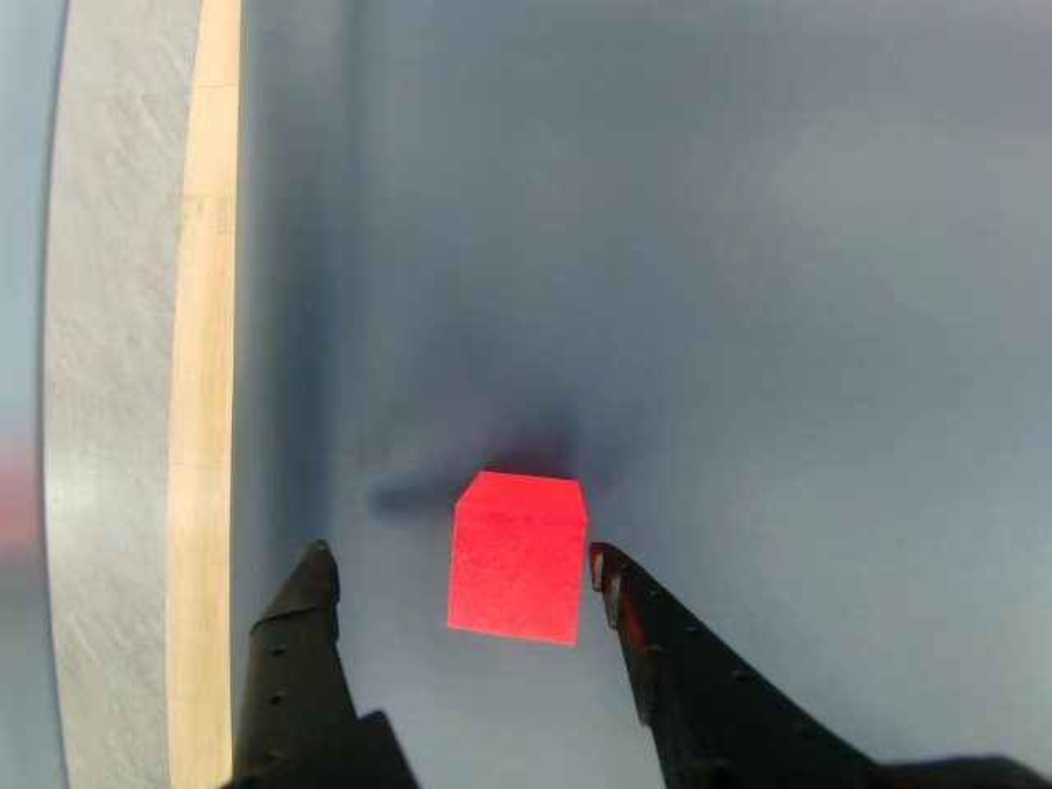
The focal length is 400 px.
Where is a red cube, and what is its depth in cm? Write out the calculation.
Position in the image: (516, 554)
Endpoints: (452, 550), (581, 562)
Apparent size = √((581 − 452)² + (562 − 550)²) = 130 px
Actual size ≈ 3.6 cm
Depth = focal length × actual size / apparent size = 400 × 3.6 / 130 = 11.1 cm
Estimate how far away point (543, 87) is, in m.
0.14
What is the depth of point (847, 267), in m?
0.14
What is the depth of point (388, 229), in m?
0.15
